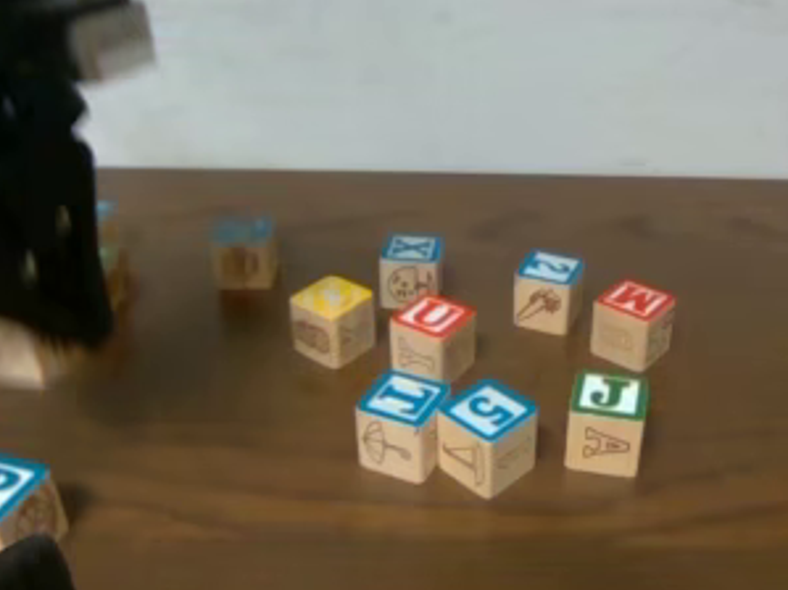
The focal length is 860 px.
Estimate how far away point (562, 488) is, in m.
0.350
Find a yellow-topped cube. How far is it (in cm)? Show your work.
Pixel: (330, 309)
Endpoints: (332, 277), (332, 367)
Apparent span = 367 − 277 = 90 px
True span ≈ 4.4 cm
Depth = focal length × true span / apparent span = 860 × 4.4 / 90 = 42.0 cm
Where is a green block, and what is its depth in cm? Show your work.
Pixel: (612, 396)
Endpoints: (574, 391), (648, 399)
Apparent span = √((648 − 574)² + (399 − 391)²) = 74 px
True span ≈ 3.0 cm
Depth = focal length × true span / apparent span = 860 × 3.0 / 74 = 34.9 cm
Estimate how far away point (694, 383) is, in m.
0.412
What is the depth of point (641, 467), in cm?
36.2
